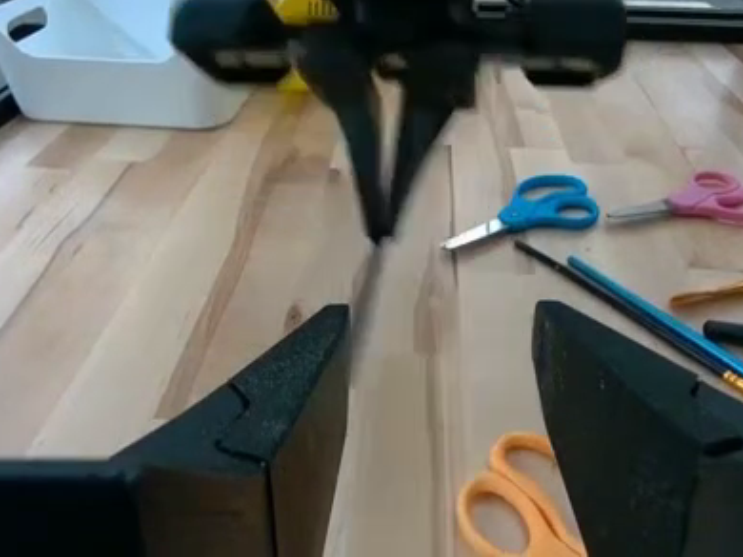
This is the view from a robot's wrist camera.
<question>To reach the blue scissors near <532, 212> from the image centre, should the gripper move towards or away from the image's right edge?</question>
<answer>towards</answer>
<question>Would a stick that only spans the distance from the camera to the orange scissors near <503, 481> be long enough to touch the blue scissors near <532, 212> from the camera?</question>
<answer>no</answer>
<question>If a photographer sorted just the orange scissors near <503, 481> and the blue scissors near <532, 212> into near and far layers, would the orange scissors near <503, 481> go in the background or the foreground?</question>
<answer>the foreground</answer>
<question>Would a gripper starting at the right edge of the image have more or less risk of hitting the orange scissors near <503, 481> than one at the left edge?</question>
<answer>more</answer>
